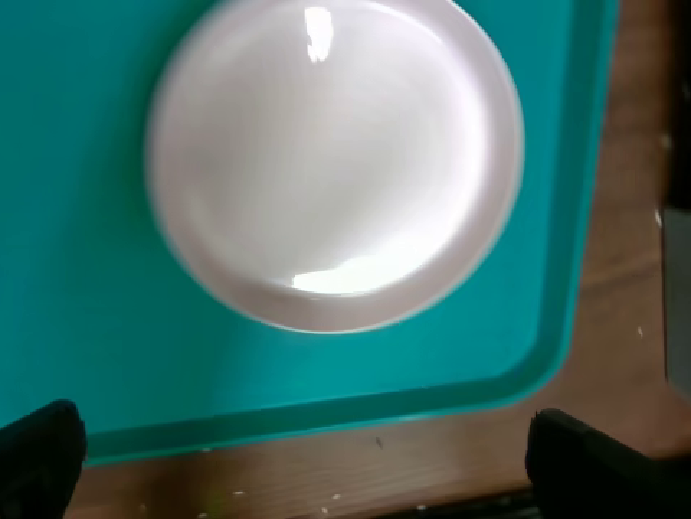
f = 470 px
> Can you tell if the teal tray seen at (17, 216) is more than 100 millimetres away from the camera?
yes
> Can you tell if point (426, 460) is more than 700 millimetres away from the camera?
no
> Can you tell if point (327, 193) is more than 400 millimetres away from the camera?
no
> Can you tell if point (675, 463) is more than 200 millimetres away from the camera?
yes
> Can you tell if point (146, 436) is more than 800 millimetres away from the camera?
no
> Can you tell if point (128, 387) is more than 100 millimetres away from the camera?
yes
